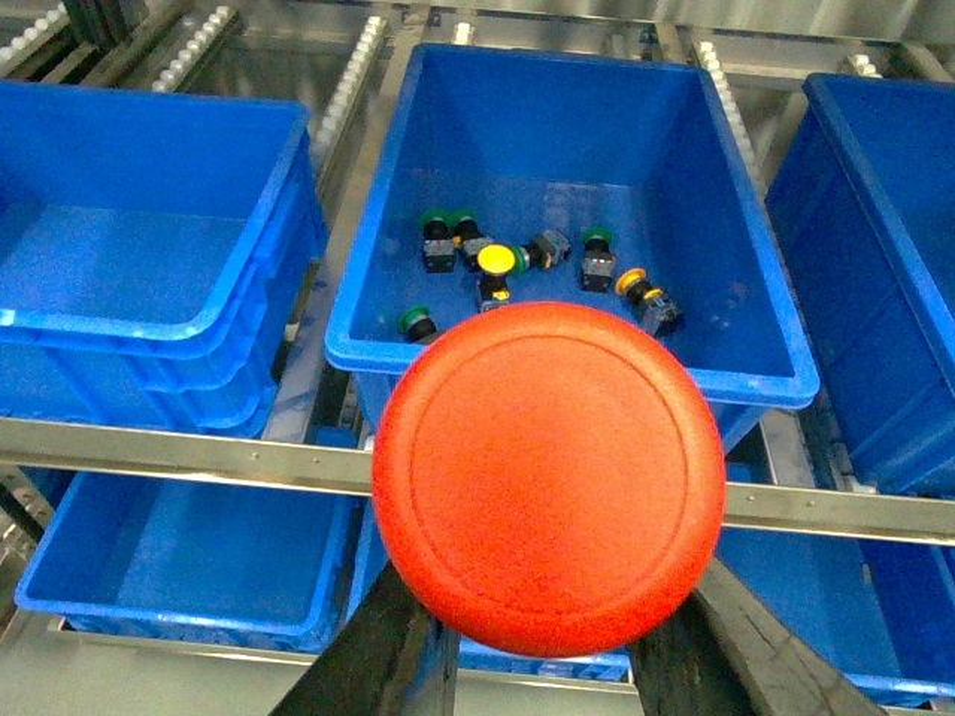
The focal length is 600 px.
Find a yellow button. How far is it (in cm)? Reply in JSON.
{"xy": [496, 260], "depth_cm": 64.3}
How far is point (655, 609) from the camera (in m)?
0.06
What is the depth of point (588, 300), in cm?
67.1
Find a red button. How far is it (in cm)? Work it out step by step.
Pixel: (546, 476)
Edges: (548, 302), (548, 657)
Apparent span = 657 - 302 = 355 px
True span ≈ 3.9 cm
Depth = focal length · true span / apparent span = 600 · 3.9 / 355 = 6.6 cm
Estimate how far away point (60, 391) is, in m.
0.50
